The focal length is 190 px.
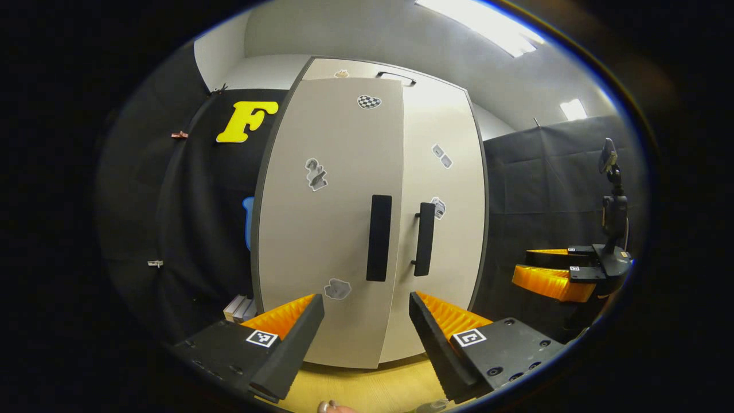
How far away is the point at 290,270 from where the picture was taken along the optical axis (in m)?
0.273

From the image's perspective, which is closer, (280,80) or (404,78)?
(404,78)

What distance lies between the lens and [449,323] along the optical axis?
86mm

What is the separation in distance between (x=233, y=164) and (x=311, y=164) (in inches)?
27.60

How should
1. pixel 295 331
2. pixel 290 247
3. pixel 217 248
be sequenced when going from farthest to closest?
1. pixel 217 248
2. pixel 290 247
3. pixel 295 331

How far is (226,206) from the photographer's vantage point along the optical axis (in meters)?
0.676

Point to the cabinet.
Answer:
(367, 218)

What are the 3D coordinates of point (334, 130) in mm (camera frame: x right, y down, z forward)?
(-58, -159, 297)

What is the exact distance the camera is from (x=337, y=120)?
0.299m

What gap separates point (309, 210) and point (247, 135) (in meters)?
0.802

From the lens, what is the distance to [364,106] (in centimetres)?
29.8

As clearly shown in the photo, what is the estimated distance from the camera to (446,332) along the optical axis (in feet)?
0.251

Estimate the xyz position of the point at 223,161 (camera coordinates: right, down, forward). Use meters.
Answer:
(-0.699, -0.264, 0.670)

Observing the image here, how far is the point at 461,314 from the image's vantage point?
95mm

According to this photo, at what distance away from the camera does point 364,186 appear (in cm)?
28.2

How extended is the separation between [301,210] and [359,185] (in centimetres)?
10.4

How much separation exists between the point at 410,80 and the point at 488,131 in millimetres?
1701

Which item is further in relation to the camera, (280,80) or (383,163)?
(280,80)
